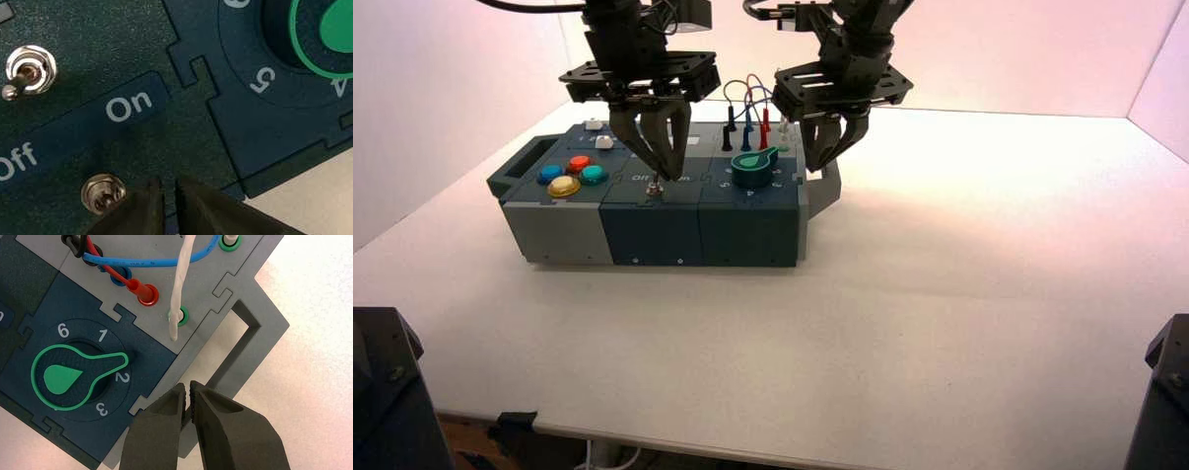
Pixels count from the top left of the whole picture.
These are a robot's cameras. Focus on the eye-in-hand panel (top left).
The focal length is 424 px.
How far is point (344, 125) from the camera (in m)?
0.167
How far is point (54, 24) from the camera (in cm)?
13.7
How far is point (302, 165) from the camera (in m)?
0.170
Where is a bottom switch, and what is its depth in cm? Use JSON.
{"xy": [102, 194], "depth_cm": 15.6}
